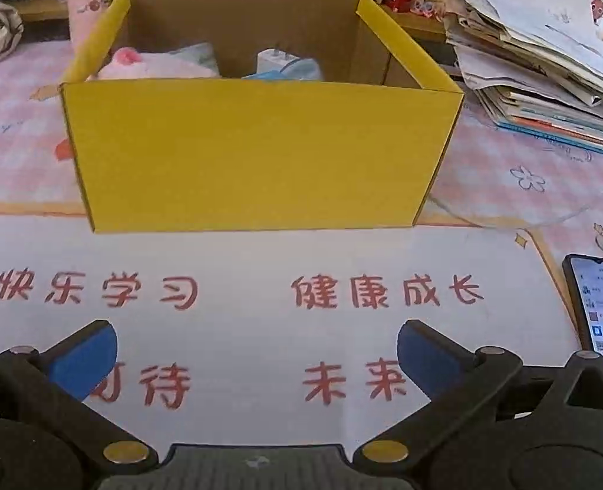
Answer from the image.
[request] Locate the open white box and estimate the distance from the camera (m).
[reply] I can't see the open white box here.
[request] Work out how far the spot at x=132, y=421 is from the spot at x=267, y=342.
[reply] 0.090 m
